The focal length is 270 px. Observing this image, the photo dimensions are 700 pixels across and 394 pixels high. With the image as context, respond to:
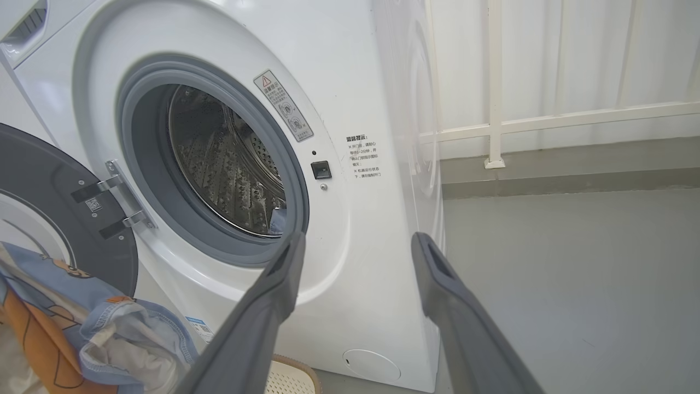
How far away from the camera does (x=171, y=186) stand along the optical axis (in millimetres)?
492

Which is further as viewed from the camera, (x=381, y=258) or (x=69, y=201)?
(x=69, y=201)

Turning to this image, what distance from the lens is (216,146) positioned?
696 millimetres

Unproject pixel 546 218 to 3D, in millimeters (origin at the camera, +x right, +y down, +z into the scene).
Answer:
(602, 59, 812)

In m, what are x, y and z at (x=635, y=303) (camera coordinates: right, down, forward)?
(0.588, 0.215, 0.524)

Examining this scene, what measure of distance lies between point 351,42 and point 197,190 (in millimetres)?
463

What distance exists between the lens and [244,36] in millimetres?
265

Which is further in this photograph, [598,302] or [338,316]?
[598,302]

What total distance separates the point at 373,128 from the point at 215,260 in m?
0.411

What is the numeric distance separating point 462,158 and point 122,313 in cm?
112.9

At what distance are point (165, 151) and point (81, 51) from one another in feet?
0.606

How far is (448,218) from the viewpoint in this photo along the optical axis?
93.5 centimetres

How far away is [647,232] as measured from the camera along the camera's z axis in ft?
2.197

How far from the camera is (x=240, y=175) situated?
702mm

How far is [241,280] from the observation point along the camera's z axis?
1.644 ft

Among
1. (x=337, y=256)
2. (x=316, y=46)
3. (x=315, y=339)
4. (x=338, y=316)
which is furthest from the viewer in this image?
(x=315, y=339)

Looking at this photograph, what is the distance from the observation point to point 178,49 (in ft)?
0.981

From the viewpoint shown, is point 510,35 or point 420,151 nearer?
point 420,151

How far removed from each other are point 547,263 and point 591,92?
0.612 metres

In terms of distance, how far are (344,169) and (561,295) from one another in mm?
616

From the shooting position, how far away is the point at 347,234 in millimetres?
338

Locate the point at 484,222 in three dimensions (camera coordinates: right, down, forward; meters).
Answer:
(0.435, 0.079, 0.869)

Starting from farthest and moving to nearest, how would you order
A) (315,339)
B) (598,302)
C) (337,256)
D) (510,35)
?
(510,35) > (598,302) > (315,339) > (337,256)
